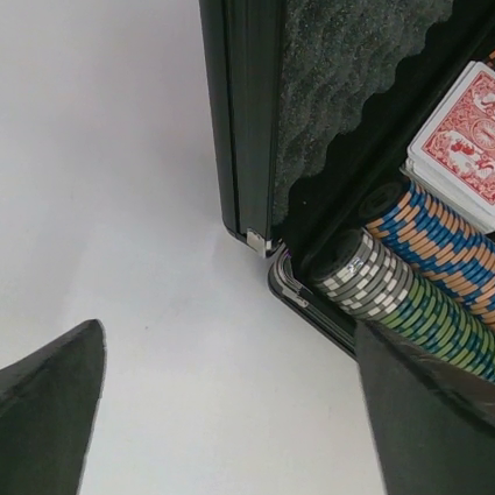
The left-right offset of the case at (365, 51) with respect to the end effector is 6 cm to the right.
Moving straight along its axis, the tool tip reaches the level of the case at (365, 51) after 14 cm.
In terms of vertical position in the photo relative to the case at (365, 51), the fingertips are further down.
